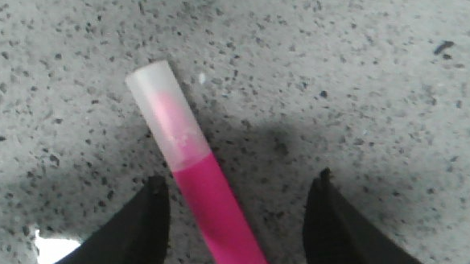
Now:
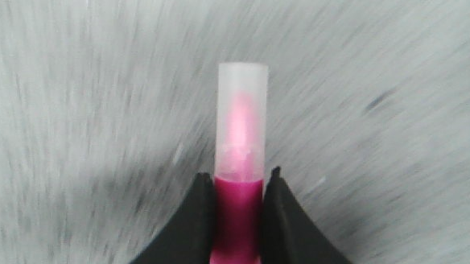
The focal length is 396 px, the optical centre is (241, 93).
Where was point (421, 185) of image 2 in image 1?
out of view
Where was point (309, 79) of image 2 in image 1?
[379, 6]
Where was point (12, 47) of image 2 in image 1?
out of view
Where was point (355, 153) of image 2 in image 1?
[419, 103]
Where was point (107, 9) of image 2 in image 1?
out of view
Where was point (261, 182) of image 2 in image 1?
on the gripper
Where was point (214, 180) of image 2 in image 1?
on the gripper
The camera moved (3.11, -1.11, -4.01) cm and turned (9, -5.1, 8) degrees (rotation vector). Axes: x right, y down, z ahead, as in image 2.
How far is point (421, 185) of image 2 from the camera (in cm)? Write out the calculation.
Match in image 1: out of view, so can't triangulate
Depth by eye ≈ 18.7 cm
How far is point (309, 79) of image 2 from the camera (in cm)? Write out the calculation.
Match in image 1: (379, 6)
Lens distortion: small
Corrected for the turn = (379, 6) rotated by (-9, 5.1, -8) degrees = (406, 47)
Disparity in x = 406 - 309 = 97 px
Pixels from centre = 406 - 241 = 165 px
Depth = (focal length * move right - pixels from centre * move ahead) / disparity = (396 * 3.11 - 165 * (-4.01)) / 97 = (1231.56 - (-661.65)) / 97 = 1893.21 / 97 = 19.5 cm
